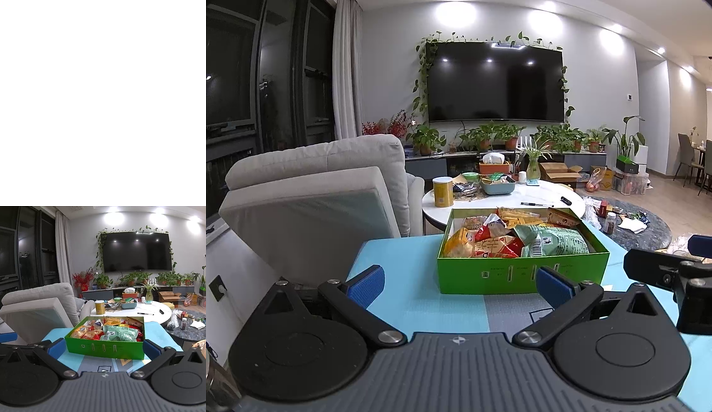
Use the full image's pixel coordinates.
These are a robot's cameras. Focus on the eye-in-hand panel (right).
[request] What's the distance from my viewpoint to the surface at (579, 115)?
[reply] ~2.39 m
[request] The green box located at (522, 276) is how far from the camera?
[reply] ~0.33 m
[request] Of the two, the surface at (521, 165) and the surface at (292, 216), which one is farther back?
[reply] the surface at (521, 165)
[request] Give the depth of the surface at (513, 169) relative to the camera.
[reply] ~1.29 m
